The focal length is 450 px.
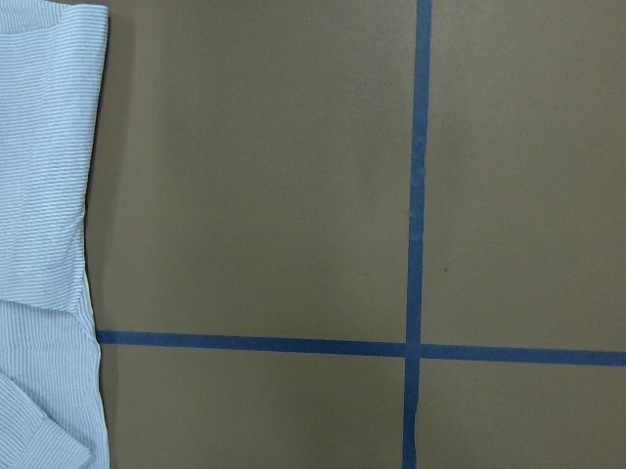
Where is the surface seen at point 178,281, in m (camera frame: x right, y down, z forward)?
(-0.098, 0.035, 0.327)

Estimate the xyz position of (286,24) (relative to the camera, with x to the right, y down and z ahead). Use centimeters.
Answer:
(-2.0, -14.6, 31.7)

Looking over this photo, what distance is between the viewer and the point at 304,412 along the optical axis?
0.32m

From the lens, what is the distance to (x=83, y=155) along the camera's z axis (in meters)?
0.32

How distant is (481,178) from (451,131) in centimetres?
3.8

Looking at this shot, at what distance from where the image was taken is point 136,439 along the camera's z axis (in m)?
0.33

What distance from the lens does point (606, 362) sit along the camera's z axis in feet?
0.99

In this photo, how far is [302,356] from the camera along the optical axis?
32.0 centimetres

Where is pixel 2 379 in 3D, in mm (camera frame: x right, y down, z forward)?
(-232, 109, 335)

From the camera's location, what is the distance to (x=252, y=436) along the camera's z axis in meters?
0.32

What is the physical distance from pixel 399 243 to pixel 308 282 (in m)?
0.07

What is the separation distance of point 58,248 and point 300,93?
0.20 metres

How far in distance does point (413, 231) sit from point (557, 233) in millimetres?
95

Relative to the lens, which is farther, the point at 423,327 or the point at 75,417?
the point at 75,417

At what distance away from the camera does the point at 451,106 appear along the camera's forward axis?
12.10 inches

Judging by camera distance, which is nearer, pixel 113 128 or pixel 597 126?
pixel 597 126

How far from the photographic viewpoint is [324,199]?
317 millimetres

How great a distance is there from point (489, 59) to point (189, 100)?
21.0 cm

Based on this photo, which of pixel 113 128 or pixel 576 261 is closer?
pixel 576 261

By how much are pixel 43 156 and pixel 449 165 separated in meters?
0.28

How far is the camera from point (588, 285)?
30.1 cm
